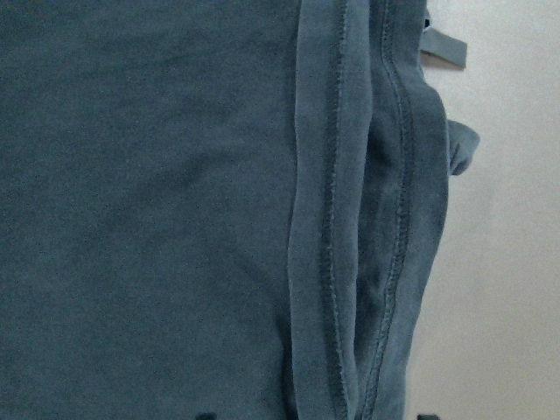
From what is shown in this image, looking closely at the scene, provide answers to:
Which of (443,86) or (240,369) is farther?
(443,86)

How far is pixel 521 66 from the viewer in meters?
0.227

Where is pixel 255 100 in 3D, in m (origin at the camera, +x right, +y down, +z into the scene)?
(-0.013, -0.055, 0.207)

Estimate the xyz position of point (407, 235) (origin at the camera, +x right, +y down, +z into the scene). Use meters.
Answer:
(0.062, 0.013, 0.200)

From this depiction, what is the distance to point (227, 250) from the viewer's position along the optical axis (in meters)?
0.194

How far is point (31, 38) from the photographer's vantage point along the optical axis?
0.646ft

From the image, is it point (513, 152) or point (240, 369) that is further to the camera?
point (513, 152)

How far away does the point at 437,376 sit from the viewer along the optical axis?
0.653 ft

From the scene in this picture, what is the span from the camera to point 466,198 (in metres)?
0.212

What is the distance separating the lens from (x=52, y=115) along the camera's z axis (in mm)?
193

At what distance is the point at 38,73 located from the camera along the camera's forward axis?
0.195 metres

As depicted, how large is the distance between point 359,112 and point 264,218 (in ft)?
0.242

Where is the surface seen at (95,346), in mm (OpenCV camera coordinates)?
(-82, 61, 179)

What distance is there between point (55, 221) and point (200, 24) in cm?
12.1

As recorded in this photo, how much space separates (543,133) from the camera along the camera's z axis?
8.77 inches

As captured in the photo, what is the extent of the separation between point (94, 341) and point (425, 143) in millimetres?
182

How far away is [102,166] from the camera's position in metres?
0.192

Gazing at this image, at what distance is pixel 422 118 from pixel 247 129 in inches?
3.51

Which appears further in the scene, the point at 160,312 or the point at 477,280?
the point at 477,280

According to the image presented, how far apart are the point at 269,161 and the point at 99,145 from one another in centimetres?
8.2

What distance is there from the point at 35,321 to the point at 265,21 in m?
0.183
